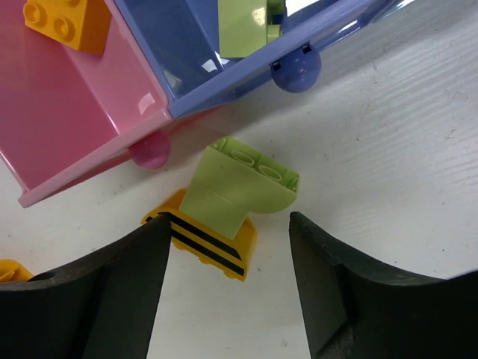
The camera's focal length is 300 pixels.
How far off are the gripper fingertips from the yellow brick? 12.0 centimeters.
